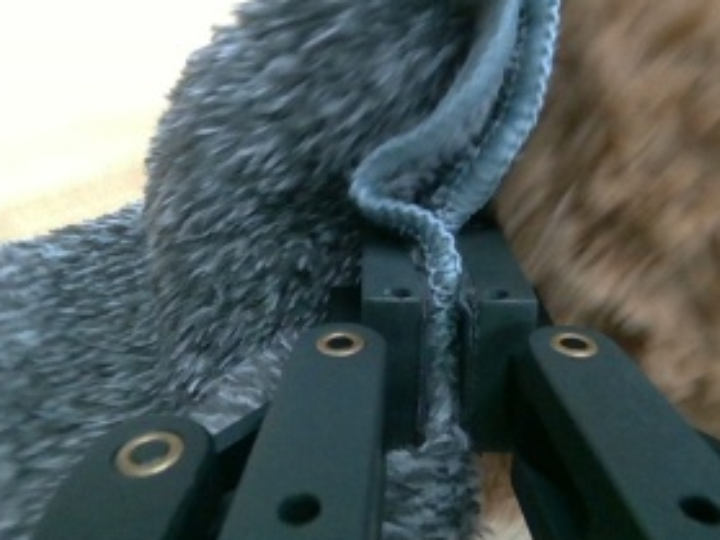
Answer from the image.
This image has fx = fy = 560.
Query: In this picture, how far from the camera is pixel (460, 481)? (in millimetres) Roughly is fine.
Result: ~87 mm
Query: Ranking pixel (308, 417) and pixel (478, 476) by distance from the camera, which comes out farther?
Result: pixel (478, 476)
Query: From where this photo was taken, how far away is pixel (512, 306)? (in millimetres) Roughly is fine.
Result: ~83 mm
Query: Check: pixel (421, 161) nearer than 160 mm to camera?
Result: yes
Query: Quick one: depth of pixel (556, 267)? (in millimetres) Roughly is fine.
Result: ~112 mm
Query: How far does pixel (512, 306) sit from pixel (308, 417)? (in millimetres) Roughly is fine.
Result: ~36 mm
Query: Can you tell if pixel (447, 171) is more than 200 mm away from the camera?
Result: no
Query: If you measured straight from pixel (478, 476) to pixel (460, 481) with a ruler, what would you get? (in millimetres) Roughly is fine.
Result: ~3 mm
